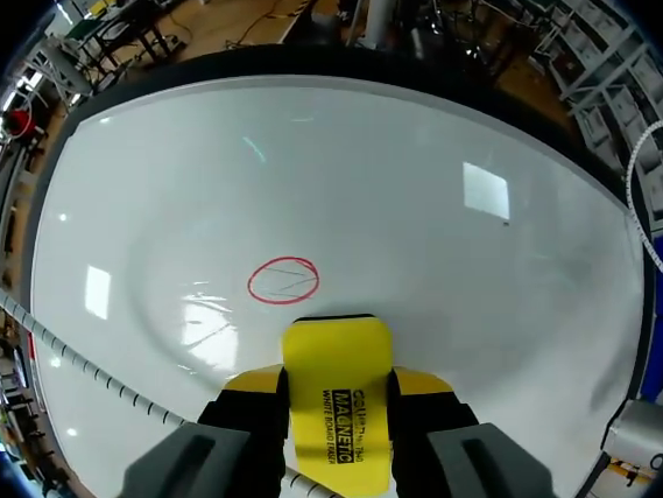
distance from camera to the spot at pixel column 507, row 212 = 138 mm.
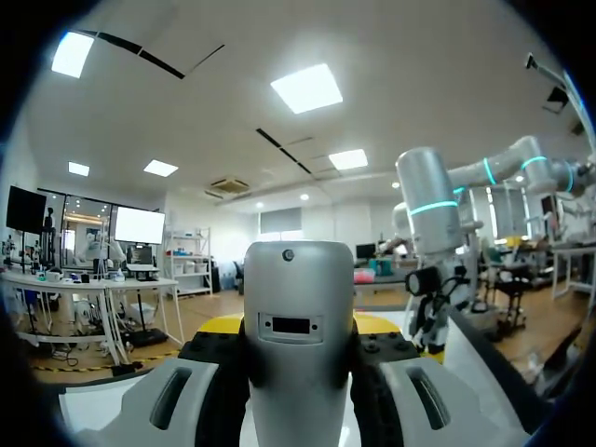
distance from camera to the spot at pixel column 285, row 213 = 5861 mm.
